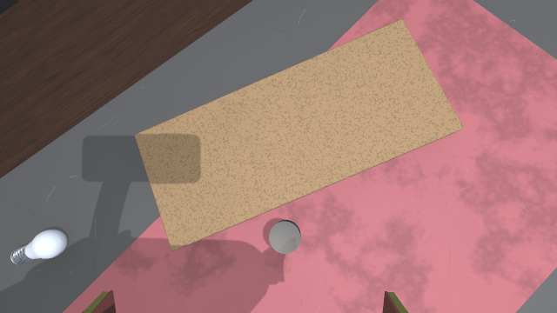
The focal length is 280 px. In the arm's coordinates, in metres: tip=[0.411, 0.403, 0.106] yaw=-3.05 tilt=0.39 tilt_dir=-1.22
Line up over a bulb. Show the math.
Bulb: at (41, 247)
Spot straight below the gripper: (277, 249)
Gap right in the image: about -0.187 m
Gap up in the image: about 0.001 m
Image right, in the arm's axes = (cos(yaw), sin(yaw)) = (cos(-3.05), sin(-3.05)) = (-0.996, -0.091)
Image up, in the arm's axes = (-sin(yaw), cos(yaw)) = (0.091, -0.996)
Move = gap right * image right + gap up * image up = -0.187 * (-0.996, -0.091) + 0.001 * (0.091, -0.996) = (0.186, 0.016) m
Goal = tip + move = (0.411, 0.403) + (0.186, 0.016) = (0.597, 0.419) m
Length of the move = sqrt(0.186^2 + 0.016^2) = 0.187 m
Lined up before moving (within 0.02 m)? 0.187 >= 0.02, so no
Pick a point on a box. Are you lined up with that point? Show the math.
Box: at (293, 134)
Spot straight below the gripper: (277, 249)
Gap right in the image: about 0.013 m
Gap up in the image: about 0.090 m
Image right, in the arm's axes = (cos(yaw), sin(yaw)) = (cos(-3.05), sin(-3.05)) = (-0.996, -0.091)
Image up, in the arm's axes = (-sin(yaw), cos(yaw)) = (0.091, -0.996)
Move = gap right * image right + gap up * image up = 0.013 * (-0.996, -0.091) + 0.090 * (0.091, -0.996) = (-0.005, -0.091) m
Goal = tip + move = (0.411, 0.403) + (-0.005, -0.091) = (0.406, 0.312) m
Length of the move = sqrt((-0.005)^2 + (-0.091)^2) = 0.091 m
Lined up (within 0.02 m)? 0.091 >= 0.02, so no
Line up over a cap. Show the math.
Cap: at (285, 236)
Spot straight below the gripper: (277, 249)
Gap right in the image: about 0.007 m
Gap up in the image: about 0.011 m
Image right, in the arm's axes = (cos(yaw), sin(yaw)) = (cos(-3.05), sin(-3.05)) = (-0.996, -0.091)
Image up, in the arm's axes = (-sin(yaw), cos(yaw)) = (0.091, -0.996)
Move = gap right * image right + gap up * image up = 0.007 * (-0.996, -0.091) + 0.011 * (0.091, -0.996) = (-0.006, -0.012) m
Goal = tip + move = (0.411, 0.403) + (-0.006, -0.012) = (0.405, 0.391) m
Length of the move = sqrt((-0.006)^2 + (-0.012)^2) = 0.013 m
Lined up before moving (within 0.02 m)? 0.013 < 0.02, so yes
